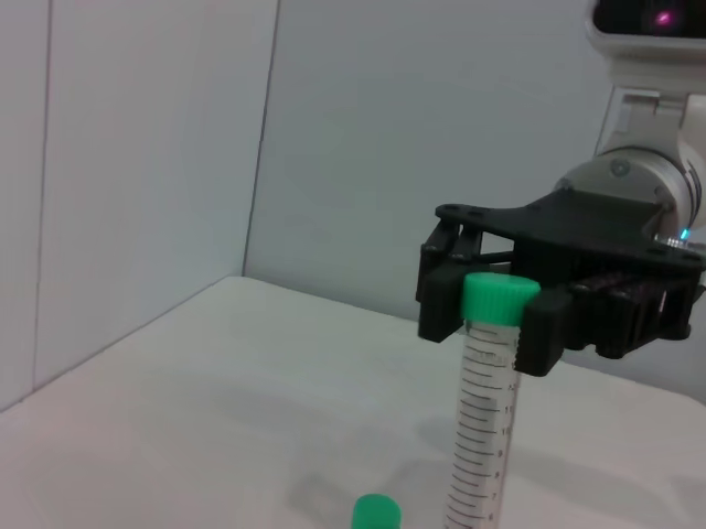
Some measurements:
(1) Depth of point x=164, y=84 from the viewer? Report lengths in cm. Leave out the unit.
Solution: 59.4
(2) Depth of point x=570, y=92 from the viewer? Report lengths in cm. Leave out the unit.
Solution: 74.1
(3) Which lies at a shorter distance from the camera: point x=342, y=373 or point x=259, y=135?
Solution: point x=342, y=373
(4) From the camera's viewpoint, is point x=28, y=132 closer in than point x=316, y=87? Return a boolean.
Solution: true
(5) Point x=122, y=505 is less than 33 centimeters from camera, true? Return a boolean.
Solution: false
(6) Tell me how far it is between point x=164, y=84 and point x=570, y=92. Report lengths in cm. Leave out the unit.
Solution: 43.1
